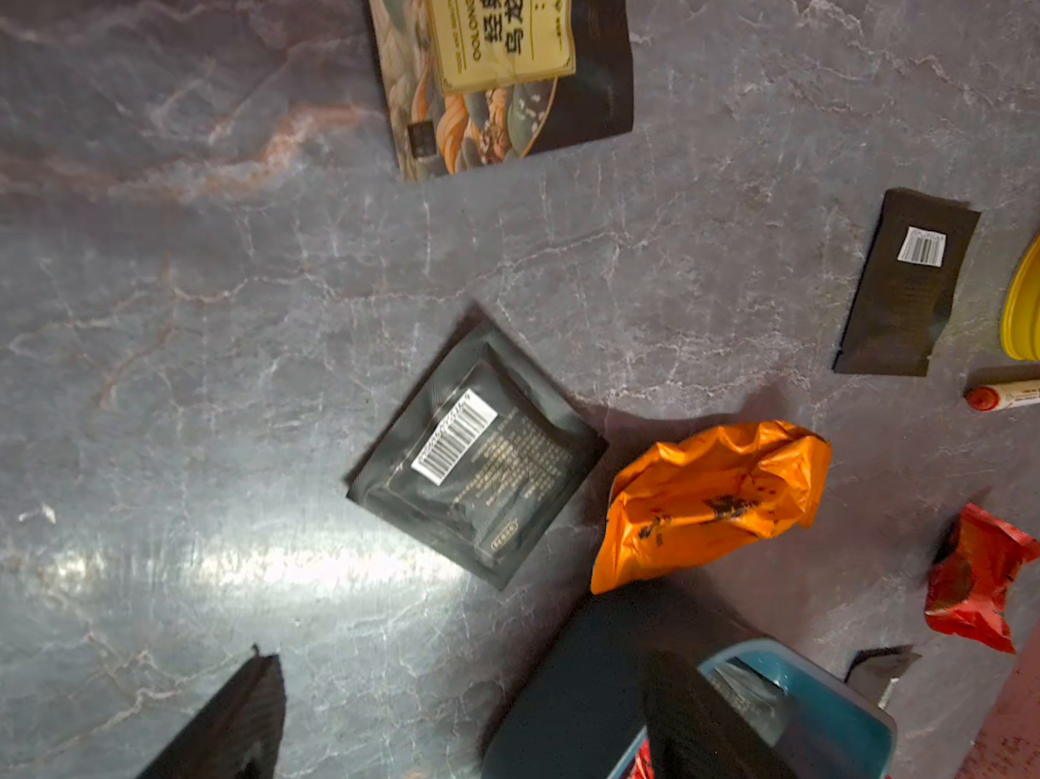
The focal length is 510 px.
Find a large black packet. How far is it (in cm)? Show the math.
Location: (486, 452)
Endpoints: (421, 541), (544, 376)
Span in the image = sqrt((544 - 421)^2 + (541 - 376)^2) = 206 px
Actual span ≈ 8.0 cm
Distance from the camera = focal length * actual span / span in the image = 510 * 8.0 / 206 = 19.8 cm
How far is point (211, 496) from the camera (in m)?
0.17
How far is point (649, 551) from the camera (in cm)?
21.9
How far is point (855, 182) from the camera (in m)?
0.24
